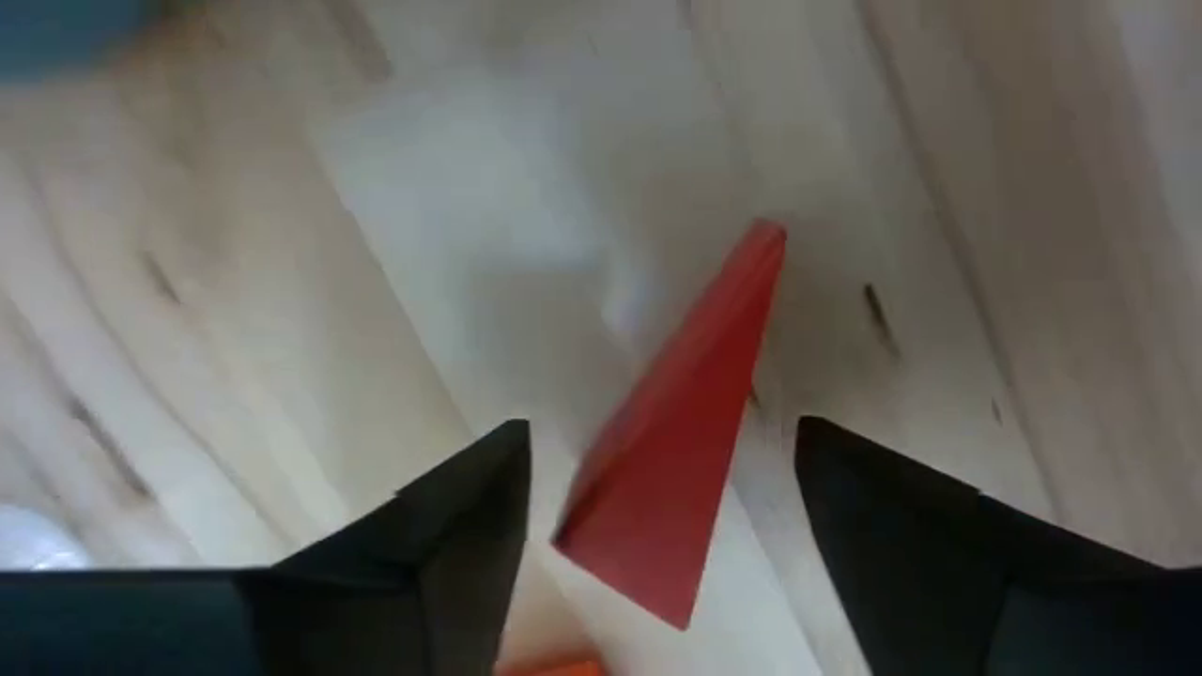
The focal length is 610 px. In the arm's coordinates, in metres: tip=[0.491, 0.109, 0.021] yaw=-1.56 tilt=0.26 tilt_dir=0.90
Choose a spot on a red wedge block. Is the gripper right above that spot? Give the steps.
Red wedge block: pixel (680, 442)
Spot straight below the gripper: (662, 449)
Error right in the picture ≈ 0.004 m
Error up in the picture ≈ 0.009 m
Picture right, in the arm's axes = (cos(yaw), sin(yaw)) = (cos(-1.56), sin(-1.56)) = (0.011, -1.000)
Picture up, in the arm's axes = (-sin(yaw), cos(yaw)) = (1.000, 0.011)
Move = error right × picture right + error up × picture up = 0.004 × (0.011, -1.000) + 0.009 × (1.000, 0.011) = (0.009, -0.004) m
Goal = tip + move = (0.491, 0.109) + (0.009, -0.004) = (0.500, 0.105) m
Length of the move = √(0.009² + (-0.004)²) = 0.010 m
Lined up (within 0.02 m)? 0.010 < 0.02, so yes
